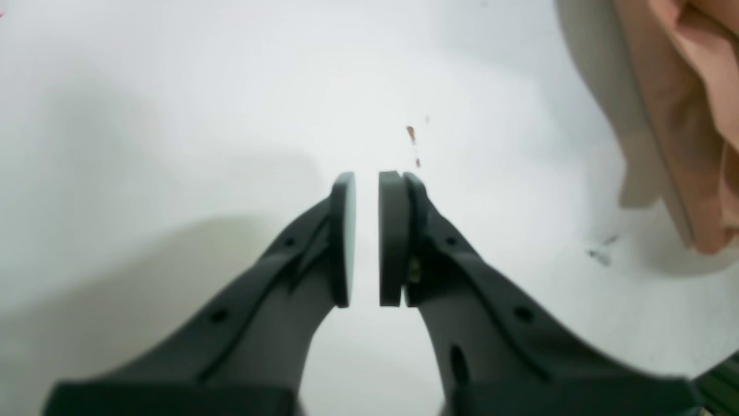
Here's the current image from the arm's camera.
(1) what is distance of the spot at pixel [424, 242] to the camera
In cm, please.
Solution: From the viewpoint of this photo, the spot at pixel [424, 242] is 9.0 cm away.
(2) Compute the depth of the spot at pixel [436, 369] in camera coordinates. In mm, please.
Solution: The camera is separated from the spot at pixel [436, 369] by 184 mm.
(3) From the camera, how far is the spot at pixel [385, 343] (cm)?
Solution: Along the camera's viewing axis, the spot at pixel [385, 343] is 18.5 cm out.
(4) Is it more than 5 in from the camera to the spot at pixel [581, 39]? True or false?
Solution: True.
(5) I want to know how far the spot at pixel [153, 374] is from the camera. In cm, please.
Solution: From the lens, the spot at pixel [153, 374] is about 4.9 cm away.
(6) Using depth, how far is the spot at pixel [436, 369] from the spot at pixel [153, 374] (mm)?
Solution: The vector from the spot at pixel [436, 369] to the spot at pixel [153, 374] has a length of 166 mm.
